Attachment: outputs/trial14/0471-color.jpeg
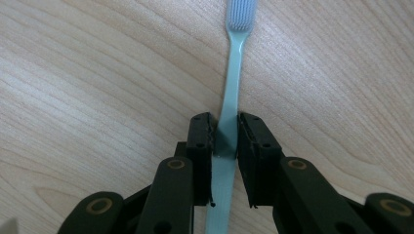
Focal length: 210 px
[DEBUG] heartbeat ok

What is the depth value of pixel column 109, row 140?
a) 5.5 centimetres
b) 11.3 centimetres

b

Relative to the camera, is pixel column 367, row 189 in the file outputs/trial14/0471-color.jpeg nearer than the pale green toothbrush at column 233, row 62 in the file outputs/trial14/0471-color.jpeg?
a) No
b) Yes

a

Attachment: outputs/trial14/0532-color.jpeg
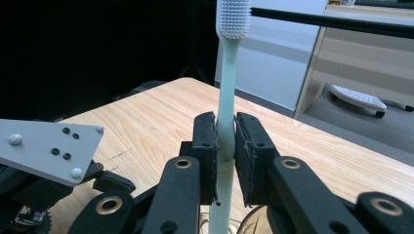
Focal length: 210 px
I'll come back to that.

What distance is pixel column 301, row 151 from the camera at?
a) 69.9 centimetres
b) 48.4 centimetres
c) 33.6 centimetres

c

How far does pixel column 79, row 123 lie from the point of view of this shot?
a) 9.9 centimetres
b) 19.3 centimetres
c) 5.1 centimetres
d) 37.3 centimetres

d

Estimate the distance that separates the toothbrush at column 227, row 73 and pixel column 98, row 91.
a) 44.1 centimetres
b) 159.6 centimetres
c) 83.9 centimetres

b

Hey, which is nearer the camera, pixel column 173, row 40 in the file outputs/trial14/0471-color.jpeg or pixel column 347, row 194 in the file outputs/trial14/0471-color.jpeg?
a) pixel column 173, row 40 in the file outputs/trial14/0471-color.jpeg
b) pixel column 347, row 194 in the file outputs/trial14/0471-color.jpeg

a

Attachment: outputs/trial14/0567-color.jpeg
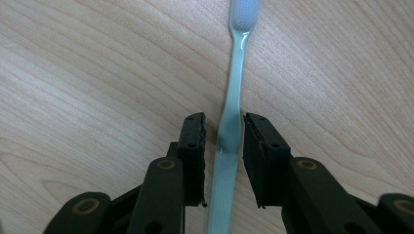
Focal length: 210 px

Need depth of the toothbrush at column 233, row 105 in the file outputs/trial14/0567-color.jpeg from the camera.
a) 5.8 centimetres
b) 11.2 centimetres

b

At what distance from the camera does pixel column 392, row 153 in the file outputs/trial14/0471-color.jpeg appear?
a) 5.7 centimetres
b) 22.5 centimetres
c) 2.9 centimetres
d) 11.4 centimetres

d

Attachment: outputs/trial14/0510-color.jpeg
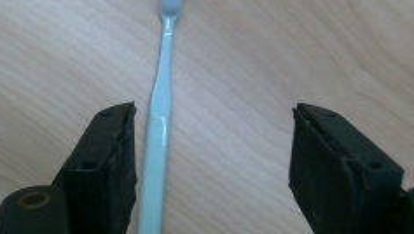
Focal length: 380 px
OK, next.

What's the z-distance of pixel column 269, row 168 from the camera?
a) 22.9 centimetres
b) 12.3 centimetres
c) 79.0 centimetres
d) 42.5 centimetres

a

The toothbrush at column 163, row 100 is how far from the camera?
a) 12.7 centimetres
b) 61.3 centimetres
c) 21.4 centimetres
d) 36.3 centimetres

c

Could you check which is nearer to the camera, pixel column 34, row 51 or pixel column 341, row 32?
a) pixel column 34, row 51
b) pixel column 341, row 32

a

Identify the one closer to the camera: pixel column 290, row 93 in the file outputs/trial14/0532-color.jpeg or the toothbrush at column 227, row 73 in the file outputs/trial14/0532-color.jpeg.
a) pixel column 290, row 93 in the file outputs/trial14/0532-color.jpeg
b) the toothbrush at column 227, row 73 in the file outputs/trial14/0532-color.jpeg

b

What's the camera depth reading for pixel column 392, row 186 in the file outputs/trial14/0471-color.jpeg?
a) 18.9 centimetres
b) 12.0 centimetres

b

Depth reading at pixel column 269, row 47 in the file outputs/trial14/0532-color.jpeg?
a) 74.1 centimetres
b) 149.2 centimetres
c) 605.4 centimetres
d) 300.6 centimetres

b

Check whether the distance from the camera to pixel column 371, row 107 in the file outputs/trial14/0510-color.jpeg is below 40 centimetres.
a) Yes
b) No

a

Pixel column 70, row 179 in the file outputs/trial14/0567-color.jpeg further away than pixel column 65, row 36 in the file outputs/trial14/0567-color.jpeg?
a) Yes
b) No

a

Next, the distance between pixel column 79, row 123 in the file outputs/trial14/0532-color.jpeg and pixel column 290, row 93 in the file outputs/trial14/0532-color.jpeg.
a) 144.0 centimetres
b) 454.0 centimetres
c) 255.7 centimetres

a

